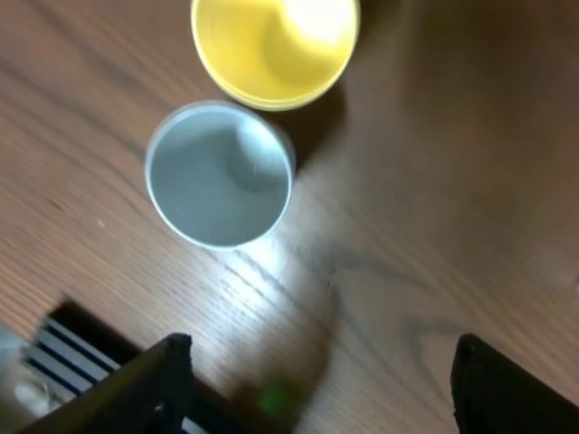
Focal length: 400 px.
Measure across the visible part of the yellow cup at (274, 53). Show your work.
True size ≈ 7.3 cm
Endpoints: (199, 53), (351, 53)
Apparent size = 351 - 199 = 152 px
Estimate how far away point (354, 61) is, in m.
0.262
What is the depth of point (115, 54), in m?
0.277
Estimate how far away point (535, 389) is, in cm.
6.6
